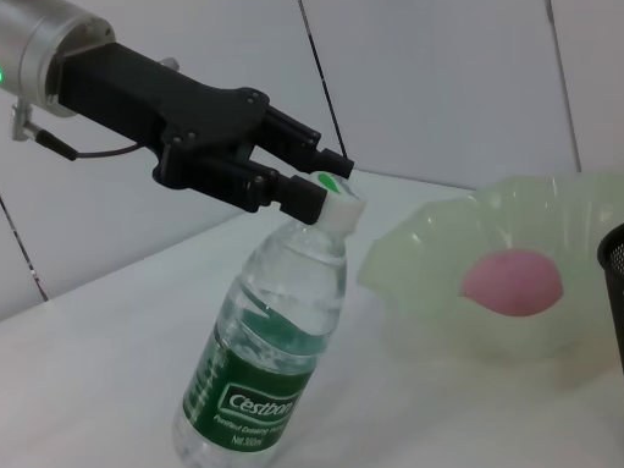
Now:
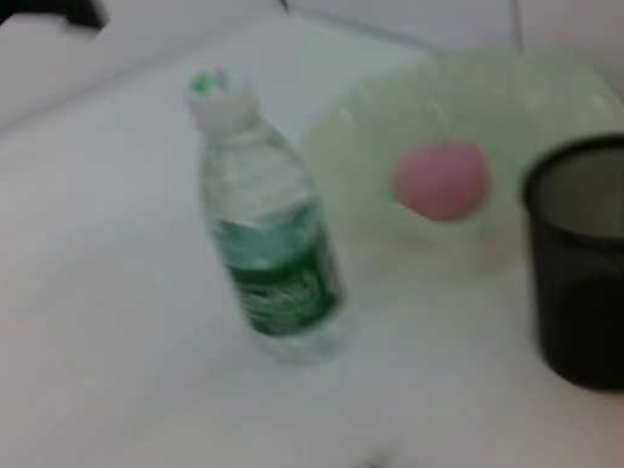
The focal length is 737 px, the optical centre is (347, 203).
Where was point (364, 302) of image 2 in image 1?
[432, 405]
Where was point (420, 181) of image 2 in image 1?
[489, 285]
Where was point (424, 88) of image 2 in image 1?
[490, 211]
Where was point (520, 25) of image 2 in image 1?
[585, 156]
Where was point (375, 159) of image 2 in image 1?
[442, 275]
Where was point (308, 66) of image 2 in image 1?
[374, 210]
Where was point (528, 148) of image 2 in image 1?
hidden
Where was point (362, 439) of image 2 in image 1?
out of view
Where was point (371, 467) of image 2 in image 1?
out of view
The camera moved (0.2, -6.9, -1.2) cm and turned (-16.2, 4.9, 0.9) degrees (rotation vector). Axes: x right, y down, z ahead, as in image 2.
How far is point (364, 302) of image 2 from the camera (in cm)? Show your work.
Same point in image 1: (432, 405)
Lens distortion: small
Corrected for the turn = (432, 405) rotated by (16.2, -4.9, -0.9) degrees = (368, 190)
Disparity in y = 190 - 302 = -112 px
Pixels from centre = 190 - 203 = -13 px
Depth = (focal length * move down - pixels from centre * move ahead) / disparity = (737 * (-6.9) - (-13) * (-1.2)) / (-112) = (-5085.3 - 15.6) / (-112) = -5100.9 / (-112) = 45.5 cm
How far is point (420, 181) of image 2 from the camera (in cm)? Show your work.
Same point in image 1: (489, 285)
Lens distortion: small
Corrected for the turn = (489, 285) rotated by (16.2, -4.9, -0.9) degrees = (425, 73)
Disparity in y = 73 - 181 = -108 px
Pixels from centre = 73 - 203 = -130 px
Depth = (focal length * move down - pixels from centre * move ahead) / disparity = (737 * (-6.9) - (-130) * (-1.2)) / (-108) = (-5085.3 - 156) / (-108) = -5241.3 / (-108) = 48.5 cm
